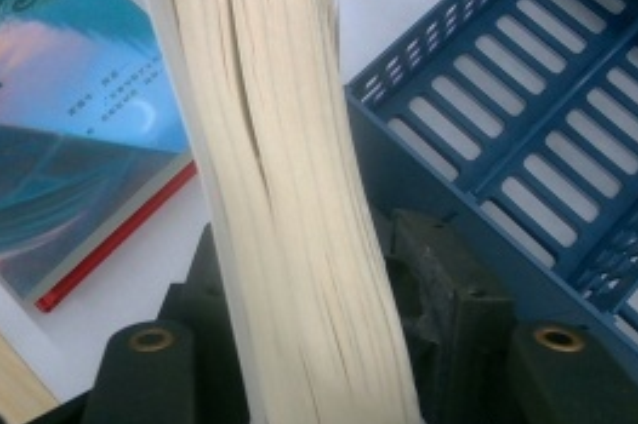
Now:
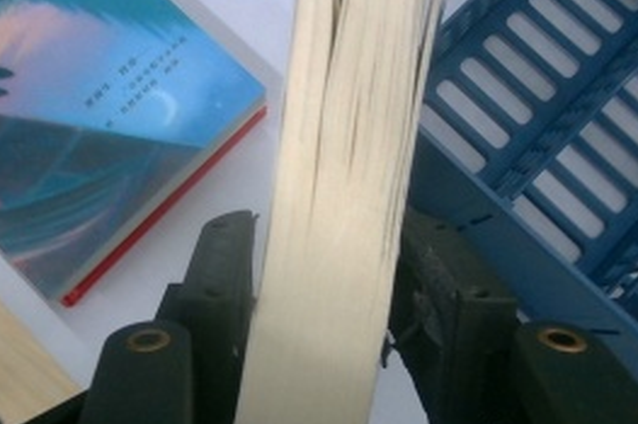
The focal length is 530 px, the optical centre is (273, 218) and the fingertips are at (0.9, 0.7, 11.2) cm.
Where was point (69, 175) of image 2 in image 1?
[49, 179]
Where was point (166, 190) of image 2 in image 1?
[144, 193]
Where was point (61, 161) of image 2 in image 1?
[43, 165]
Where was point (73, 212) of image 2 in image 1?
[52, 213]
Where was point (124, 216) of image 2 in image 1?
[102, 218]
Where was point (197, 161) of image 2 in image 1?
[175, 165]
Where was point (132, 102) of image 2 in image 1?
[112, 111]
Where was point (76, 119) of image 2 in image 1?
[58, 127]
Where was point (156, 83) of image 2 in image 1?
[136, 93]
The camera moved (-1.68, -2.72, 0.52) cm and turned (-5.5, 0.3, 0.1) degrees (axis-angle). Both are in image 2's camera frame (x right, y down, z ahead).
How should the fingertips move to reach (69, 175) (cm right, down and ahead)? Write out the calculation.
In image 1: (49, 179)
Lens distortion: small
With the camera's turn undone = (49, 179) rotated by (5.5, -0.3, -0.1) degrees = (43, 128)
Parallax in y = 128 - 175 = -47 px
Pixels from centre = 128 - 218 = -90 px
Depth = (focal length × move down - pixels from centre × move ahead) / parallax = (530 × (-2.72) - (-90) × 0.52) / (-47) = (-1441.6 - (-46.8)) / (-47) = -1394.8 / (-47) = 29.7 cm
Right of the camera = (x - centre x) × depth / focal length = (69 - 273) × 29.7 / 530 = -11.4 cm
Down from the camera = (y - centre y) × depth / focal length = (175 - 218) × 29.7 / 530 = -2.4 cm
From the fingertips = (right, down, depth) - fingertips = (-11.4, -2.4, 29.7) - (0.9, 0.7, 11.2) = (-12.3, -3.1, 18.5) cm
Between the fingers? no
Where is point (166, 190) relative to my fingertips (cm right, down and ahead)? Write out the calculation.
In image 1: (144, 193)
Lens distortion: small
With the camera's turn undone = (144, 193) rotated by (5.5, -0.3, -0.1) degrees = (140, 142)
Parallax in y = 142 - 190 = -48 px
Pixels from centre = 142 - 218 = -76 px
Depth = (focal length × move down - pixels from centre × move ahead) / parallax = (530 × (-2.72) - (-76) × 0.52) / (-48) = (-1441.6 - (-39.52)) / (-48) = -1402.08 / (-48) = 29.2 cm
Right of the camera = (x - centre x) × depth / focal length = (166 - 273) × 29.2 / 530 = -5.9 cm
Down from the camera = (y - centre y) × depth / focal length = (190 - 218) × 29.2 / 530 = -1.5 cm
From the fingertips = (right, down, depth) - fingertips = (-5.9, -1.5, 29.2) - (0.9, 0.7, 11.2) = (-6.8, -2.2, 18.0) cm
Between the fingers? no
